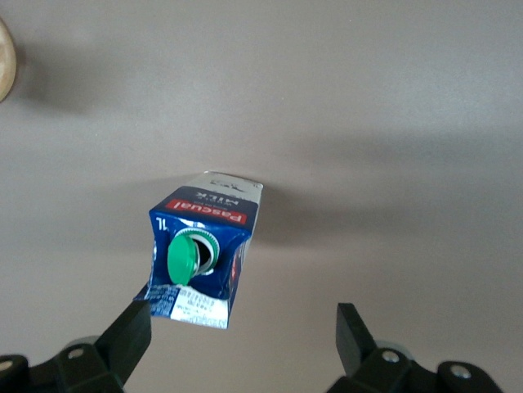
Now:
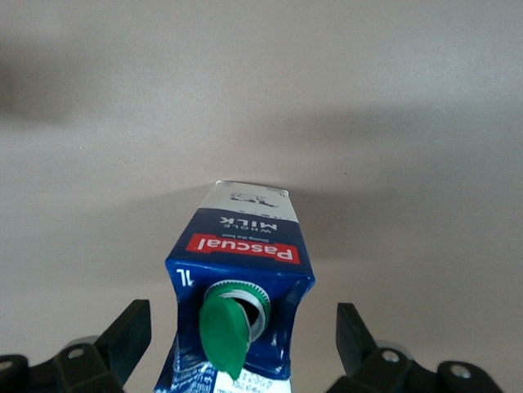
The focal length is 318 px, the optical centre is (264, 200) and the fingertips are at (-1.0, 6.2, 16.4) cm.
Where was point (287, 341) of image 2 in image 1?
[228, 275]
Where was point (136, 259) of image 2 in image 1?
[131, 231]
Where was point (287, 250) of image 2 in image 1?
[238, 216]
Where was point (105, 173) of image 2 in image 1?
[113, 157]
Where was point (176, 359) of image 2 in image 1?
[150, 279]
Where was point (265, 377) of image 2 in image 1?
[209, 297]
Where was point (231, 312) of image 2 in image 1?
[188, 245]
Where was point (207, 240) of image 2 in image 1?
[181, 203]
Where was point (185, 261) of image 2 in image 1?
[163, 213]
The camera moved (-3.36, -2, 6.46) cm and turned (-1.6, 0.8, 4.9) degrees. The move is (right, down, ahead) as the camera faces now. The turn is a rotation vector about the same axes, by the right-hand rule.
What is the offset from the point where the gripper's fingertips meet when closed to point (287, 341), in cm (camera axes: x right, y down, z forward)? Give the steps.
Match in image 1: (228, 275)
Lens distortion: small
With the camera's turn undone = (228, 275) rotated by (1.6, -0.8, -4.9) degrees = (230, 269)
Parallax in y = 269 - 341 = -72 px
Pixels from centre = 269 - 200 = 69 px
Depth = (focal length * move down - pixels from centre * move ahead) / parallax = (318 * (-2) - 69 * 6.46) / (-72) = (-636 - 445.74) / (-72) = -1081.74 / (-72) = 15.0 cm
Right of the camera = (x - centre x) * depth / focal length = (287 - 264) * 15.0 / 318 = 1.1 cm
Down from the camera = (y - centre y) * depth / focal length = (341 - 200) * 15.0 / 318 = 6.7 cm
Offset = (right, down, depth) - fingertips = (1.1, 6.7, 15.0) - (-1.0, 6.2, 16.4) = (2.1, 0.5, -1.4) cm
Between the fingers? maybe
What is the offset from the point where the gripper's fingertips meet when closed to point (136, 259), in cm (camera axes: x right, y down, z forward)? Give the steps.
Match in image 1: (131, 231)
Lens distortion: small
With the camera's turn undone = (131, 231) rotated by (1.6, -0.8, -4.9) degrees = (129, 234)
Parallax in y = 234 - 259 = -25 px
Pixels from centre = 234 - 200 = 34 px
Depth = (focal length * move down - pixels from centre * move ahead) / parallax = (318 * (-2) - 34 * 6.46) / (-25) = (-636 - 219.64) / (-25) = -855.64 / (-25) = 34.2 cm
Right of the camera ~ -13.9 cm
Down from the camera ~ 6.5 cm
Offset = (right, down, depth) - fingertips = (-13.9, 6.5, 34.2) - (-1.0, 6.2, 16.4) = (-12.9, 0.3, 17.8) cm
Between the fingers? no
